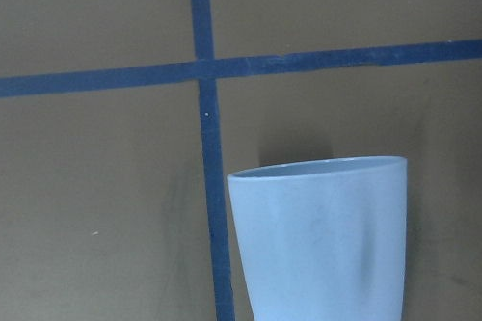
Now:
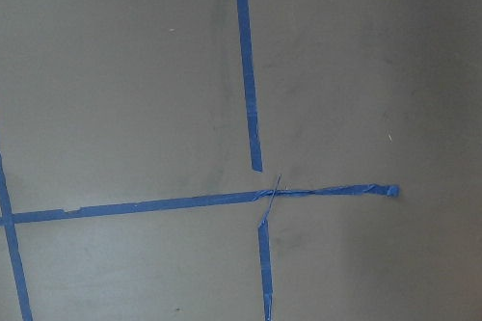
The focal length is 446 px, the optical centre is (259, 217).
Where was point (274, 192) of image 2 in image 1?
out of view
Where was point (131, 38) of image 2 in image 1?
[28, 240]
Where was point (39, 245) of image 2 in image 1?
out of view
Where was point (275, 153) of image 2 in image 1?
out of view
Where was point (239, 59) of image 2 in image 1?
[210, 273]
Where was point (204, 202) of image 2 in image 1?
out of view
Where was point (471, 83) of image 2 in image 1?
out of view
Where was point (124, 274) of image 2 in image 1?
out of view
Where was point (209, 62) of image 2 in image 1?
[159, 278]
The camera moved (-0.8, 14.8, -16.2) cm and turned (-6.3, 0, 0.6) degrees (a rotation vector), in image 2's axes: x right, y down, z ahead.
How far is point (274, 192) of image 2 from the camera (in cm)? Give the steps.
In image 1: out of view, so can't triangulate
Estimated depth ≈ 43.2 cm
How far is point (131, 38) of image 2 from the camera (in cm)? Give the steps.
In image 1: (28, 240)
Lens distortion: small
With the camera's turn undone = (28, 240) rotated by (6.3, 0, -0.6) degrees = (28, 193)
Shift in y = 193 - 38 = 155 px
Pixels from centre = 193 - 217 = -24 px
Depth = (focal length · move down - pixels from centre · move ahead) / shift = (446 · 14.8 - (-24) · (-16.2)) / 155 = (6600.8 - 388.8) / 155 = 6212 / 155 = 40.1 cm
